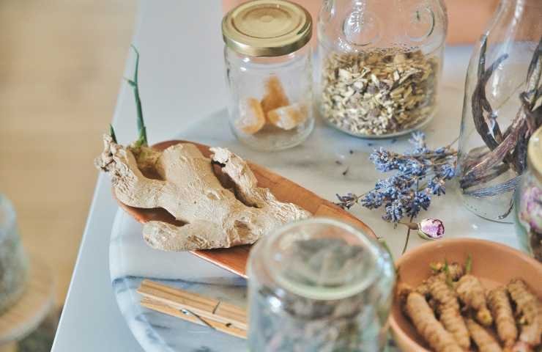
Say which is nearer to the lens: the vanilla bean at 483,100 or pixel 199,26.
the vanilla bean at 483,100

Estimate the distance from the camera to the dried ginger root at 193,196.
730 mm

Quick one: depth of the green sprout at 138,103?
765 mm

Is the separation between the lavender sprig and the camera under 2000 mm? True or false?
true

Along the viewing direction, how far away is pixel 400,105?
810 mm

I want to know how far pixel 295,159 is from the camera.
823 mm

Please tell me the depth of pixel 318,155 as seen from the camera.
825 mm

